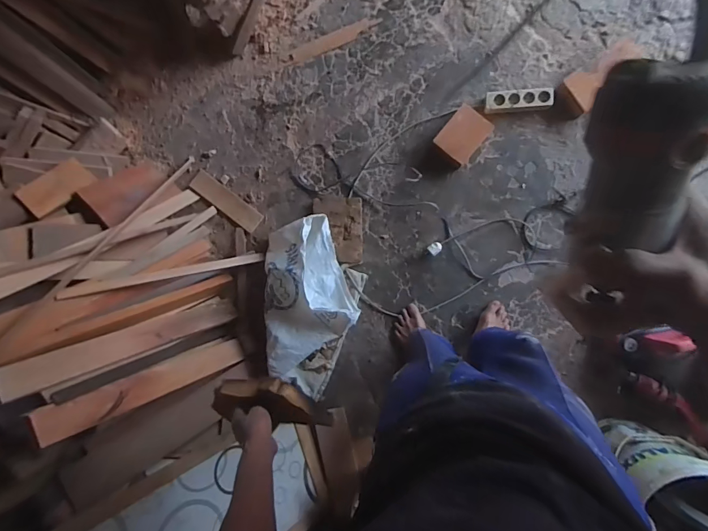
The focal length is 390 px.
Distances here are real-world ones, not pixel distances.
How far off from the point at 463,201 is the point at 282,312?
709 millimetres

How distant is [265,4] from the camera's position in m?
1.33

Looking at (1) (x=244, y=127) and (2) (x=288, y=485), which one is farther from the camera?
(1) (x=244, y=127)

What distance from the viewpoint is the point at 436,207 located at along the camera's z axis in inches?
51.79

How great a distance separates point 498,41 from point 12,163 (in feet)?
5.45

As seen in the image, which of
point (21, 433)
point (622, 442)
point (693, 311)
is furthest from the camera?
point (622, 442)

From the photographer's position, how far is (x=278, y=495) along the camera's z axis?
1.24 metres

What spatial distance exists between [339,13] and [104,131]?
94.0 cm

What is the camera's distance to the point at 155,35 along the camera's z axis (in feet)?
4.49

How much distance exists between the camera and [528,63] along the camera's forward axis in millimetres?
1268

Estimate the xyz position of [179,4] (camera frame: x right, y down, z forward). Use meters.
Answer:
(-0.595, -0.888, 1.300)

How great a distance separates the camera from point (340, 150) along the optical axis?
4.430 feet

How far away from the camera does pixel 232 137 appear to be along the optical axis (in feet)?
4.59

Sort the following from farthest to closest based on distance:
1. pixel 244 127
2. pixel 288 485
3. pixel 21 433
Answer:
1. pixel 244 127
2. pixel 288 485
3. pixel 21 433

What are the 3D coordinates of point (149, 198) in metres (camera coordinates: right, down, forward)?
(-0.713, -0.233, 1.327)

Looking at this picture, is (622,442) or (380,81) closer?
(622,442)

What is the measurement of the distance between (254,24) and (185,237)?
78.1cm

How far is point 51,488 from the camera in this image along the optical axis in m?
1.03

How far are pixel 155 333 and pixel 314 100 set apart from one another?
36.88 inches

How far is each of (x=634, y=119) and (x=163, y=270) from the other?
1322mm

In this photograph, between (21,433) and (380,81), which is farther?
(380,81)

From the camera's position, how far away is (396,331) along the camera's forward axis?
133.5 cm

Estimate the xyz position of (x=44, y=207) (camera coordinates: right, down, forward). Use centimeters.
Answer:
(-100.1, -18.7, 122.2)
